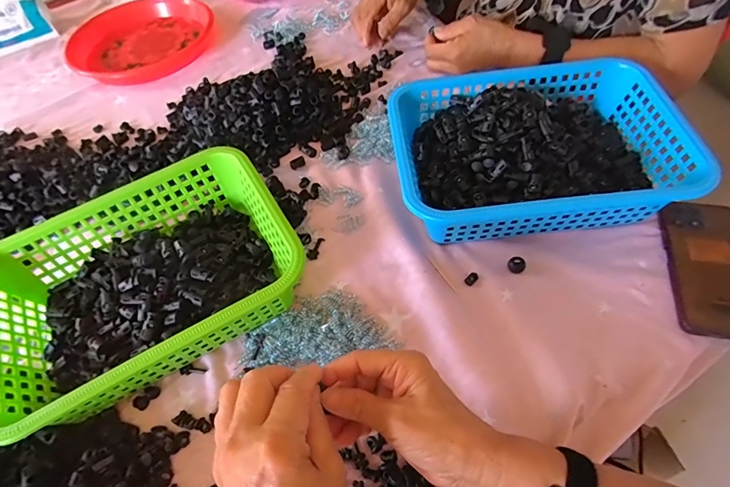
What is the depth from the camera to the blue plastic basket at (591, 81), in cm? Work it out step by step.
Opposite edges: (398, 180), (708, 146)
Real span across the view: about 35.7 cm
Span in pixels = sqrt((708 - 398)^2 + (180 - 146)^2) = 312 px
Focal length: about 400 px
Depth = focal length * real span / span in pixels = 400 * 35.7 / 312 = 45.8 cm
